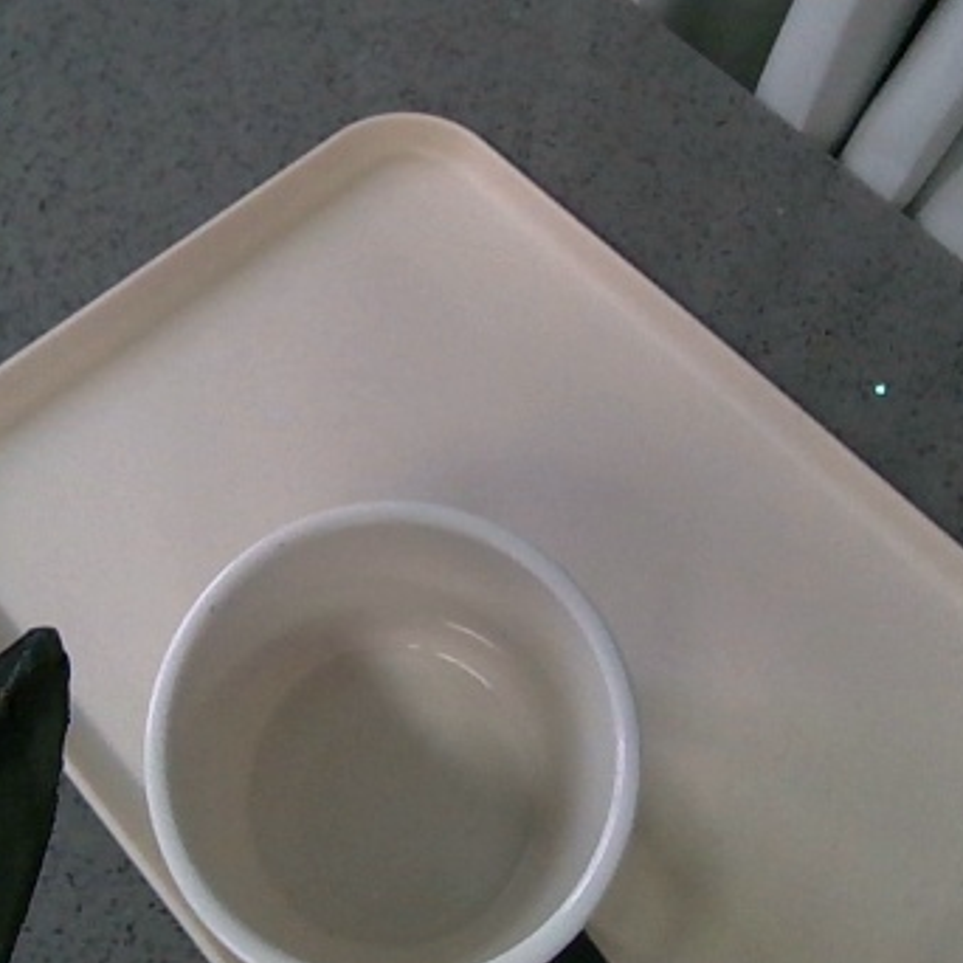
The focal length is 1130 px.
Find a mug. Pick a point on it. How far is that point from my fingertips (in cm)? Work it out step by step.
Where the fingertips would meet: pixel (531, 668), depth ≈ 10.0 cm
Mug: pixel (389, 753), depth ≈ 29.3 cm
Forward = object depth - fingertip depth = 29.3 - 10.0 = 19.3 cm
Right of the fingertips ≈ -2.2 cm
Down from the fingertips ≈ 6.5 cm
Distance = √(forward² + right² + down²) = √(19.3² + (-2.2)² + 6.5²) = 20.5 cm
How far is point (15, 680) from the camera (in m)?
0.089
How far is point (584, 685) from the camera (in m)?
0.221
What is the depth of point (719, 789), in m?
0.293
